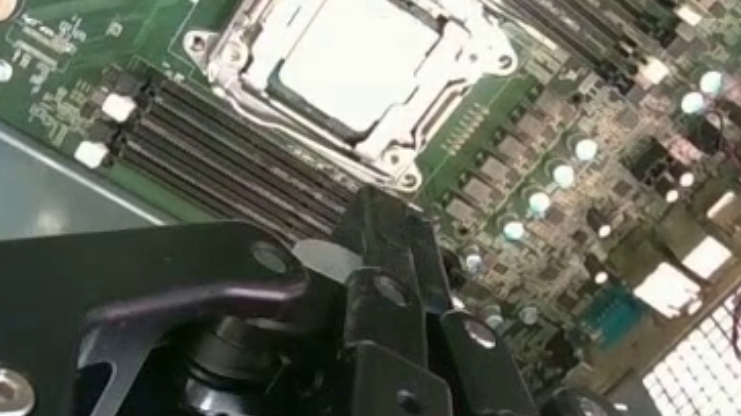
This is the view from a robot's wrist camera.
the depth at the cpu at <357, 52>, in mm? 282 mm
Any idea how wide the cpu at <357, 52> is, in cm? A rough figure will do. 4 cm
